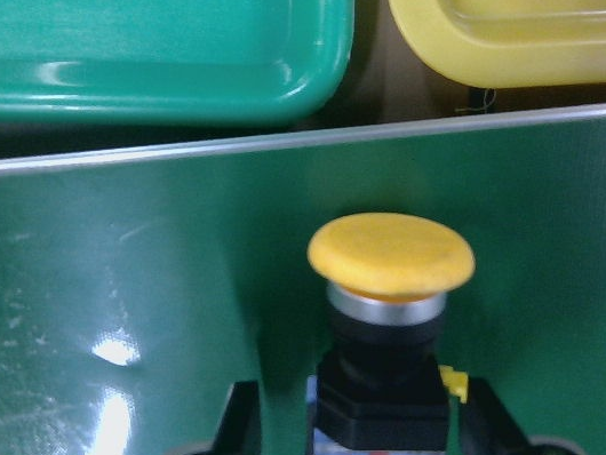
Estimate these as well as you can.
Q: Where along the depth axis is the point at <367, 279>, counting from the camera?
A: around 12.5 cm
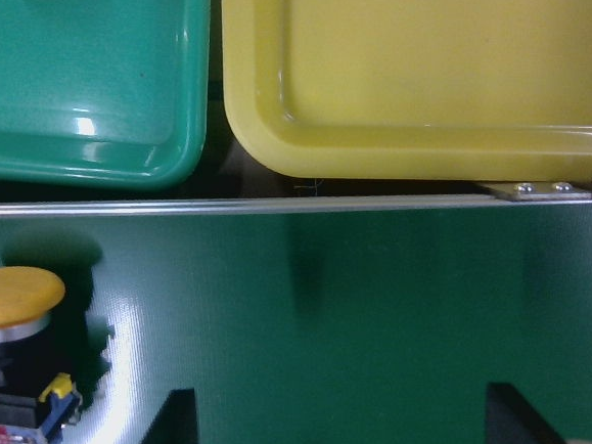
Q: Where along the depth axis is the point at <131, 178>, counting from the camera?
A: around 22.8 cm
